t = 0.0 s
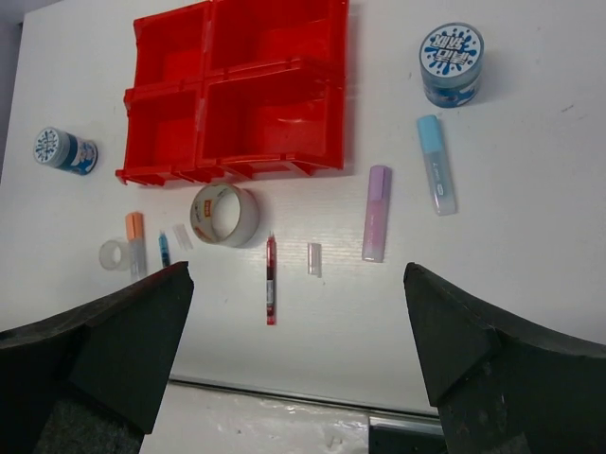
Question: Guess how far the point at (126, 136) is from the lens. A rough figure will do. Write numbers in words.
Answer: Sixty-three centimetres.

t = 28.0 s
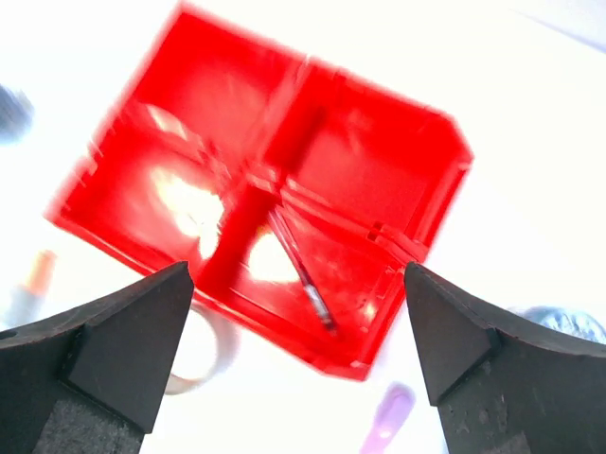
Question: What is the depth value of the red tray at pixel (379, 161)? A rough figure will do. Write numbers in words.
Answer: Forty-one centimetres.

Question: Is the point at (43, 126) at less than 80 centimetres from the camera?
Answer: Yes.

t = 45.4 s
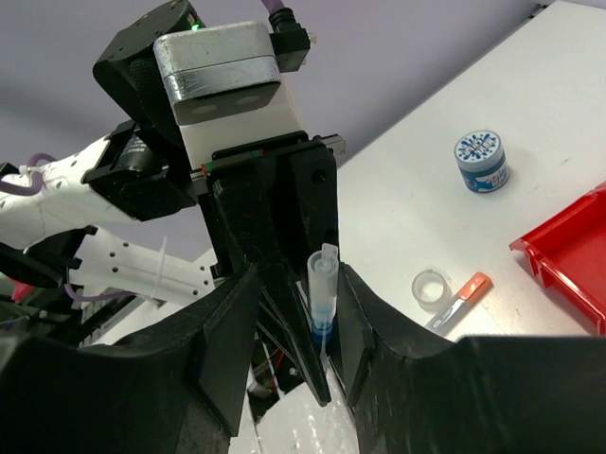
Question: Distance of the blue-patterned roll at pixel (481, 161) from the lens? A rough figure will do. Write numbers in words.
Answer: Fifty-one centimetres.

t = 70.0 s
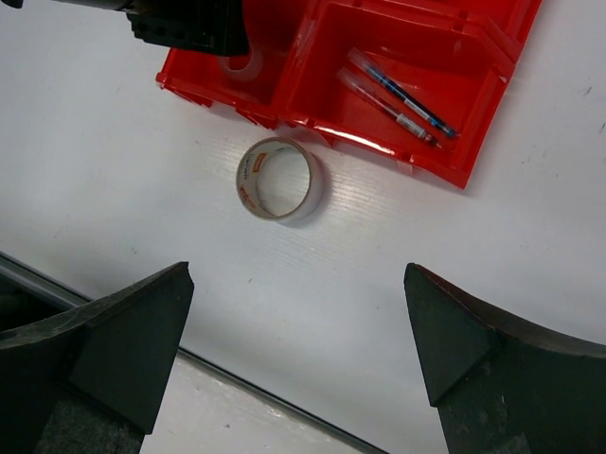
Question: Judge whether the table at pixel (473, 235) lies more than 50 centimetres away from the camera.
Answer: No.

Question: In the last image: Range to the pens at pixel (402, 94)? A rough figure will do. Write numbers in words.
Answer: Thirty-eight centimetres.

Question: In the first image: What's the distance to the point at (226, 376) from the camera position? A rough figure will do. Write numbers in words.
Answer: Fifty-one centimetres.

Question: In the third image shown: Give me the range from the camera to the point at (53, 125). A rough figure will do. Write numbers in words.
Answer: Sixty-one centimetres.

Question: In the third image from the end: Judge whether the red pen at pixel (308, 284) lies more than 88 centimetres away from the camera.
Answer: No.

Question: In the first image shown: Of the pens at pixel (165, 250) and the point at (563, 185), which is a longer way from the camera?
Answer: The pens at pixel (165, 250).

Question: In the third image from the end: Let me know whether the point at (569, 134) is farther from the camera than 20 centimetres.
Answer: Yes.

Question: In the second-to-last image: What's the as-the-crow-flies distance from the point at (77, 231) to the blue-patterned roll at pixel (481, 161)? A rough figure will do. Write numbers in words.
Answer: Fifty-three centimetres.

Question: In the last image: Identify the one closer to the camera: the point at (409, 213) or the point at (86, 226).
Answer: The point at (409, 213).

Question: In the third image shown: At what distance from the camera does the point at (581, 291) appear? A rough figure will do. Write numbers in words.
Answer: Thirty-six centimetres.

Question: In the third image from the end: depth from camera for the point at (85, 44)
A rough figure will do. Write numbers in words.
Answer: Forty-six centimetres.

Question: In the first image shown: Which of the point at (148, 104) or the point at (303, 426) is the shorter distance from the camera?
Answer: The point at (303, 426).

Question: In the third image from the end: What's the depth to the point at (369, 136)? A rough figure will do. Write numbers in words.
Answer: Forty-one centimetres.

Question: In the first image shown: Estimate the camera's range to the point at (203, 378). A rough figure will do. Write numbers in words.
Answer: Fifty-two centimetres.

